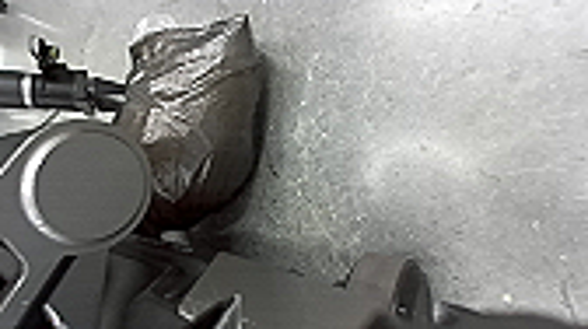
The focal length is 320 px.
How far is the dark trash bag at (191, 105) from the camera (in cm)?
50.6
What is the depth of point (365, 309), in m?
0.27
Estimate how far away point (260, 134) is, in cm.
56.3
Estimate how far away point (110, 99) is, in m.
0.52
